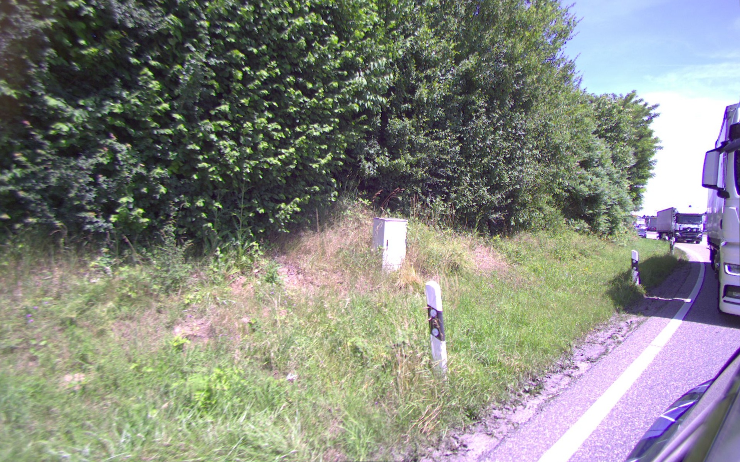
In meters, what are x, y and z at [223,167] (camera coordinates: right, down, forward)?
(-1.86, -0.75, 5.04)

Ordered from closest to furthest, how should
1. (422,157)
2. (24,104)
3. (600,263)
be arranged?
(24,104), (422,157), (600,263)

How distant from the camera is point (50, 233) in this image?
13.3ft

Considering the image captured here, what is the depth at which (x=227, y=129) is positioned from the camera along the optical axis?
4.98 m

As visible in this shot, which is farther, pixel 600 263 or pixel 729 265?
pixel 600 263

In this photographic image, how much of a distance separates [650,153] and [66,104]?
30.6 m

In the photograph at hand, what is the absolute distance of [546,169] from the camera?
42.4 feet

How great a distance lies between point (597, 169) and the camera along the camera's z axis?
19141 mm

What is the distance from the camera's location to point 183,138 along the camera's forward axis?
4591 mm

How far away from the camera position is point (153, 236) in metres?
5.08

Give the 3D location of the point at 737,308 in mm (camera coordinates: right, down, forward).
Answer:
(5837, 1245, 5995)

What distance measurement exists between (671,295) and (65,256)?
11.3 meters

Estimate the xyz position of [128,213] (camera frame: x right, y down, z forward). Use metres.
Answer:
(-2.72, -0.15, 4.40)

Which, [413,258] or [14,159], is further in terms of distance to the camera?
[413,258]

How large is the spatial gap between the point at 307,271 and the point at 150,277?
238cm

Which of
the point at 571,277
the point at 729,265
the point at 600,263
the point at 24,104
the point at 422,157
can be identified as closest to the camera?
the point at 24,104

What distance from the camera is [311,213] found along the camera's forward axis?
750cm

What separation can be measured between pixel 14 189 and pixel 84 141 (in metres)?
0.82

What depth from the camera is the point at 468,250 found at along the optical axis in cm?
833

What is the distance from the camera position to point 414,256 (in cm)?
744

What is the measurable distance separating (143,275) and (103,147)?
1.47 meters

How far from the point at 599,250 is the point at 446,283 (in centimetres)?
1330

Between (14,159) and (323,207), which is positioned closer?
(14,159)
